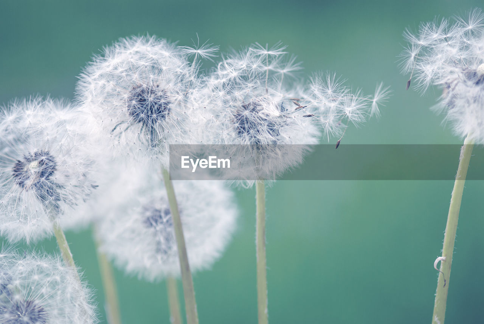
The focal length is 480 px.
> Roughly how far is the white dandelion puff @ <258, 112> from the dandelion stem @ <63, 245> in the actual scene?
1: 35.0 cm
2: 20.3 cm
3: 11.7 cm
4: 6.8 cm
4
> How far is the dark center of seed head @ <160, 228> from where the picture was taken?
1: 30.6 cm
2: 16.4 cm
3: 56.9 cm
2
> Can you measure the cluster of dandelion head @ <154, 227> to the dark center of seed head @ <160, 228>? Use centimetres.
0.3 cm.
